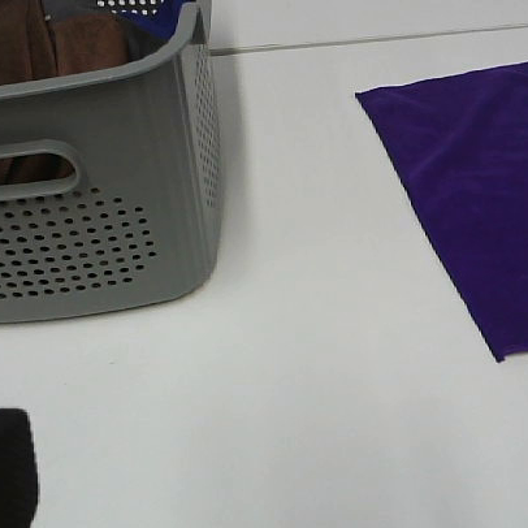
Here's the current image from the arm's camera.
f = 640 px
To be in line with the basket at <61, 234>, the fingertips should slide 13.6 cm left.
The forward offset of the basket at <61, 234> from the gripper's fingertips along the gripper's pointing direction is 27.6 cm.
